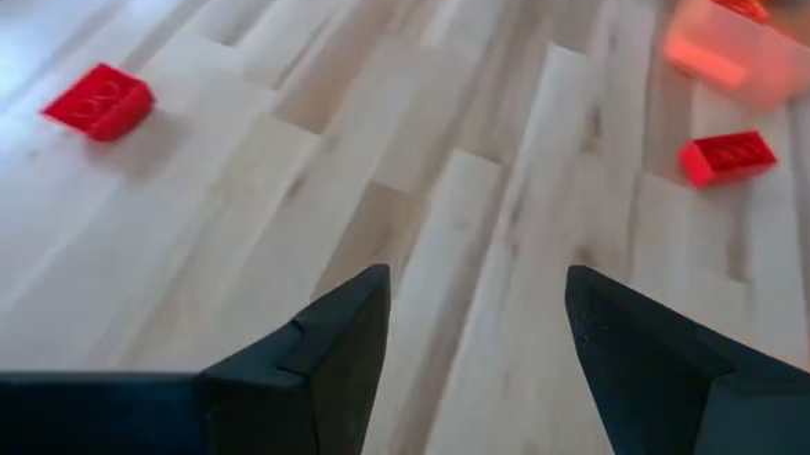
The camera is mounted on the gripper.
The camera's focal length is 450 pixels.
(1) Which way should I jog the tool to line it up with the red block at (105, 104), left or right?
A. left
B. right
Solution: A
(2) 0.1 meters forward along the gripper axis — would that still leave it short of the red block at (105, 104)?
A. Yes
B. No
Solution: A
